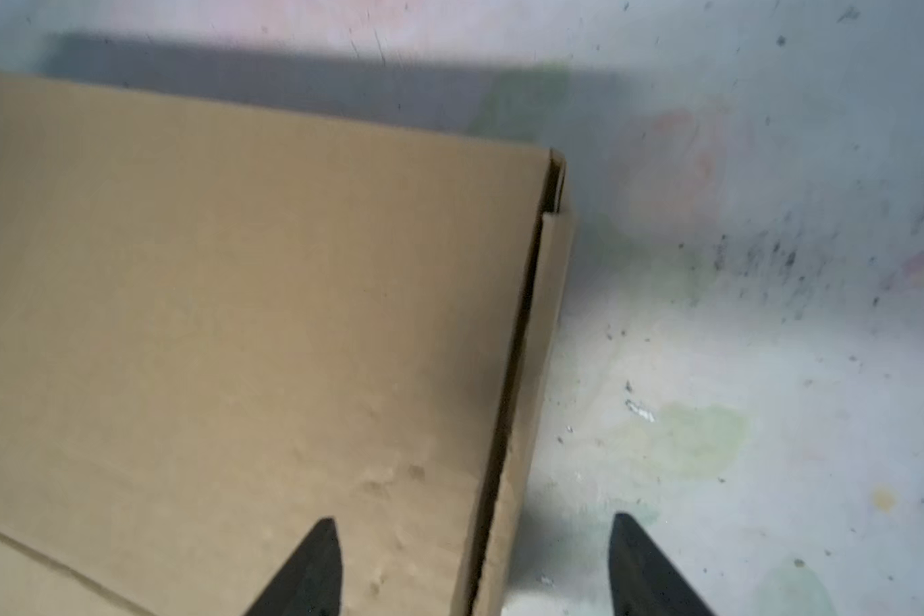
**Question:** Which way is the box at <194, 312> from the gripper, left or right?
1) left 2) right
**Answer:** 1

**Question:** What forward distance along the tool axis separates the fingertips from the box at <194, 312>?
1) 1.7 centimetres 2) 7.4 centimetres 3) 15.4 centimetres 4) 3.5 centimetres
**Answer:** 2

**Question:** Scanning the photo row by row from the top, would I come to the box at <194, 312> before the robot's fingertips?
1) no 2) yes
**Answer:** 2

